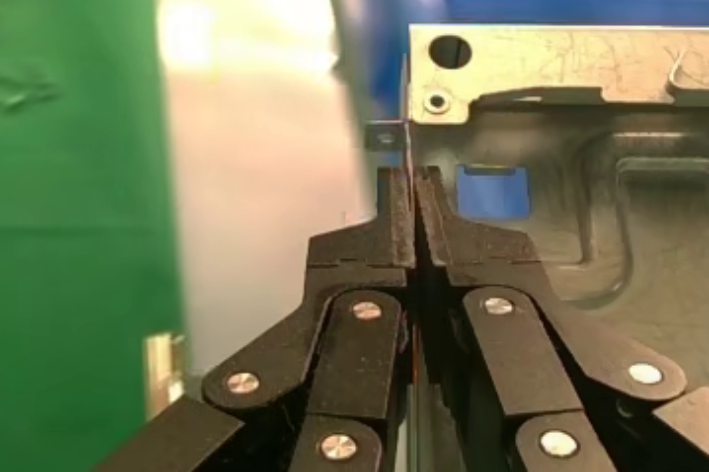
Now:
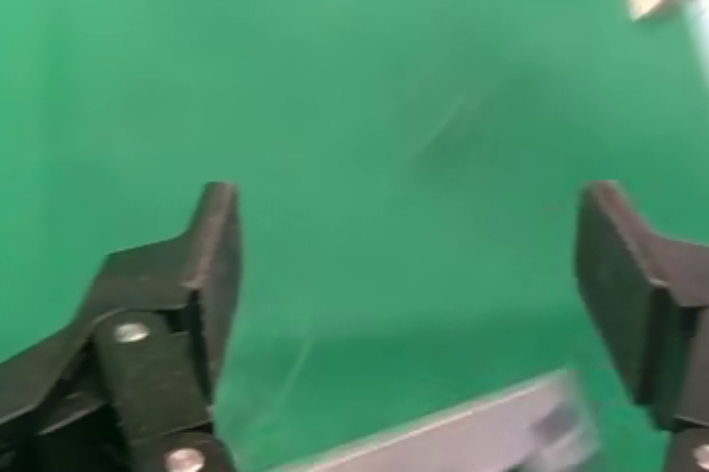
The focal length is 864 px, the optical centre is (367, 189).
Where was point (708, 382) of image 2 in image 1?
on the gripper
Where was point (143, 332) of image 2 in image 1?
on the gripper
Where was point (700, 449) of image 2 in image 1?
on the gripper
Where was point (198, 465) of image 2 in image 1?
on the gripper
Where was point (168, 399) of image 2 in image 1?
on the gripper
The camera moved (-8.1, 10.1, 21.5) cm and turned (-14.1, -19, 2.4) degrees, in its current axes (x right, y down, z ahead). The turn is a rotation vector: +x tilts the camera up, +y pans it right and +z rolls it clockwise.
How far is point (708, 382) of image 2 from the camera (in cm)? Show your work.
Same point in image 1: it moves with the camera, so can't triangulate
Depth ≈ 9.9 cm
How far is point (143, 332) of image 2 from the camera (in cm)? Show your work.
Same point in image 1: it moves with the camera, so can't triangulate
Depth ≈ 10.9 cm
